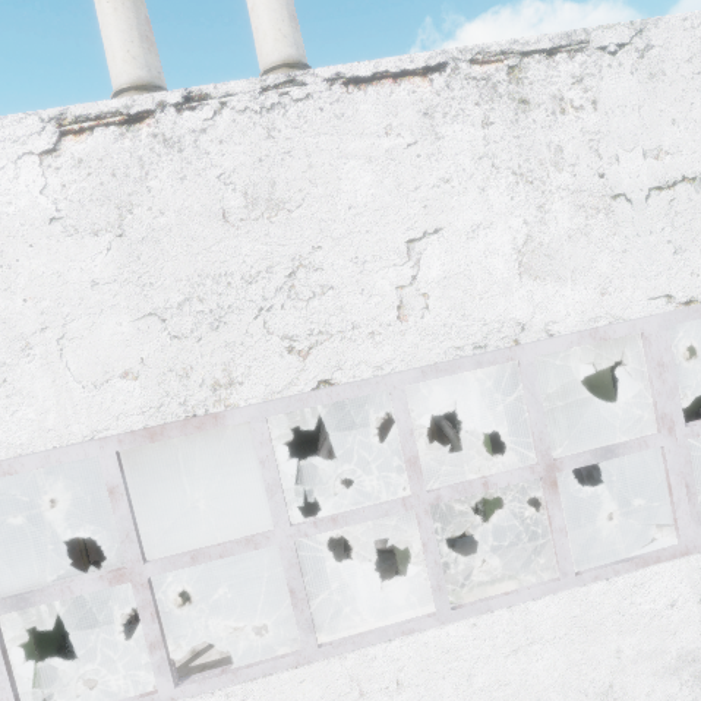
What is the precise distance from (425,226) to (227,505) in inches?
627

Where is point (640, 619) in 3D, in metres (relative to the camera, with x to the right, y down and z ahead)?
(2.93, 2.72, 4.52)

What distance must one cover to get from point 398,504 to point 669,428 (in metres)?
2.83

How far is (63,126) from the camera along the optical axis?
4.15m

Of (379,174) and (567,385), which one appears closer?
(379,174)

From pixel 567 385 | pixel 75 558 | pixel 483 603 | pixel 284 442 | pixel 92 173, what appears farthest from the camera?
pixel 284 442

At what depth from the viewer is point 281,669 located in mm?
4493

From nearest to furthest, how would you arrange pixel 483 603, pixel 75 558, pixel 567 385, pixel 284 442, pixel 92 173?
pixel 92 173 < pixel 483 603 < pixel 75 558 < pixel 567 385 < pixel 284 442

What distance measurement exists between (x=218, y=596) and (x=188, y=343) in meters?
9.34

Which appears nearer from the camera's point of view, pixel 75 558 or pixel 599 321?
pixel 599 321

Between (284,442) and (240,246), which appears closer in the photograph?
(240,246)

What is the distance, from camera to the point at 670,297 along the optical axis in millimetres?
4350

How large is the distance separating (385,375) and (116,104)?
10.8 feet

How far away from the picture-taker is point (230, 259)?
424cm

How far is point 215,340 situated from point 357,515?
2075 millimetres

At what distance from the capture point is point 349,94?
4.18 meters

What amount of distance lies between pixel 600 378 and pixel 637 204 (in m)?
9.62

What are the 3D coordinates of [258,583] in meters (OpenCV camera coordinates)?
(-2.15, 5.55, 11.54)

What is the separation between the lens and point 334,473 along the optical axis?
36.1ft

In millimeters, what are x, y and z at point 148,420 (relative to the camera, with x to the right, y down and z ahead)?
(-1751, 613, 4305)

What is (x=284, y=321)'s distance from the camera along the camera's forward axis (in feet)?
14.0

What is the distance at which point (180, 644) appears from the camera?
32.4 ft

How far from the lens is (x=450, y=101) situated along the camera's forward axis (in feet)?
13.8
